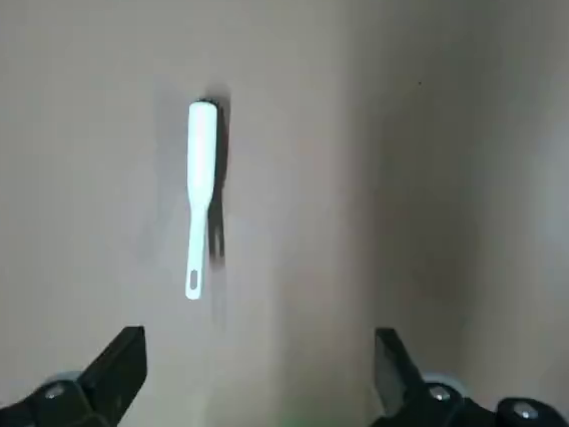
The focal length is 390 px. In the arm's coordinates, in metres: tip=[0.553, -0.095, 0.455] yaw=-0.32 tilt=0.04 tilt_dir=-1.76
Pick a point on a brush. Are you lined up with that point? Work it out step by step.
Brush: at (198, 191)
Going straight down, the gripper lands at: (281, 190)
Gap right in the picture ≈ -0.118 m
Gap up in the picture ≈ 0.004 m
Picture right, in the arm's axes = (cos(yaw), sin(yaw)) = (cos(-0.32), sin(-0.32)) = (0.949, -0.315)
Picture up, in the arm's axes = (-sin(yaw), cos(yaw)) = (0.315, 0.949)
Move = gap right × picture right + gap up × picture up = -0.118 × (0.949, -0.315) + 0.004 × (0.315, 0.949) = (-0.111, 0.041) m
Goal = tip + move = (0.553, -0.095) + (-0.111, 0.041) = (0.442, -0.054) m
Distance to move = √((-0.111)² + 0.041²) = 0.118 m
Lined up (within 0.02 m)? 0.118 ≥ 0.02, so no
